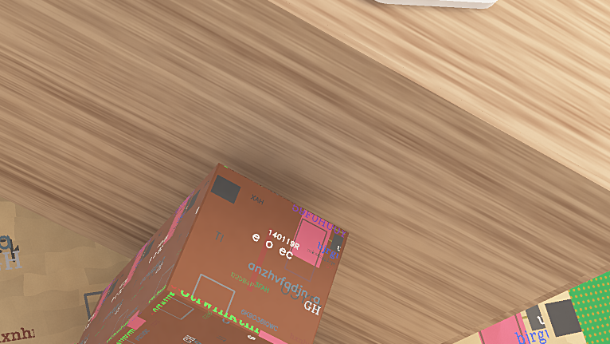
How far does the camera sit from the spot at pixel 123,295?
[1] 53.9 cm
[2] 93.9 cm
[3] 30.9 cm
1
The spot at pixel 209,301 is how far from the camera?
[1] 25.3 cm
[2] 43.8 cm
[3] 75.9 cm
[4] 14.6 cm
2
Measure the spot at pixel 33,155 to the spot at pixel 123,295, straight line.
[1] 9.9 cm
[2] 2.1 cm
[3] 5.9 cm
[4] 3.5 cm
1
